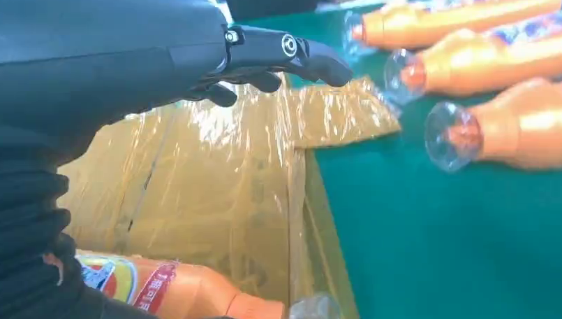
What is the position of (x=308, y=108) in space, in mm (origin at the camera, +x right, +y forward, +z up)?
(36, 392, 67)

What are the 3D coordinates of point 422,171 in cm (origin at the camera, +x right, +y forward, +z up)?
(13.9, 29.5, -1.2)

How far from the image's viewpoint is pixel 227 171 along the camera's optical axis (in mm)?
322

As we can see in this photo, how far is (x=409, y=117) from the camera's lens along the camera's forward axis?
359 millimetres

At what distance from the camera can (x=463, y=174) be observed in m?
0.28

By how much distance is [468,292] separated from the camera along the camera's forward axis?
0.673 ft

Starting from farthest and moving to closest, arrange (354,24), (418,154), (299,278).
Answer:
1. (354,24)
2. (418,154)
3. (299,278)

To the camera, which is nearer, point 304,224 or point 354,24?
point 304,224

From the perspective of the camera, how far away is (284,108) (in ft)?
1.30

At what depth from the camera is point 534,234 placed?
0.23m

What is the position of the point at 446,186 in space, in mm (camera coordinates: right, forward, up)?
(154, 277, -25)

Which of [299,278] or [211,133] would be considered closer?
[299,278]

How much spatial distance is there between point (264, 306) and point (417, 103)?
1.058 feet

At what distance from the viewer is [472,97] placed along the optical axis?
0.36m

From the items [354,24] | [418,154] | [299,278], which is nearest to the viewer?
[299,278]

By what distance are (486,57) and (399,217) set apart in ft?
0.70

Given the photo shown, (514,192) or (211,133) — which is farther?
(211,133)

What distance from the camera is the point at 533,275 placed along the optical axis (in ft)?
0.68

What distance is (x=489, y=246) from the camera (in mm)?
227

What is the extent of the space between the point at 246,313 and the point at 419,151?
0.25 meters

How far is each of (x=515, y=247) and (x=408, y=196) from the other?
0.281 feet

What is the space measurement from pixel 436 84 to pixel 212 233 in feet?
0.99

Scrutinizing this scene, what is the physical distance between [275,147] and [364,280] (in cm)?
17.4
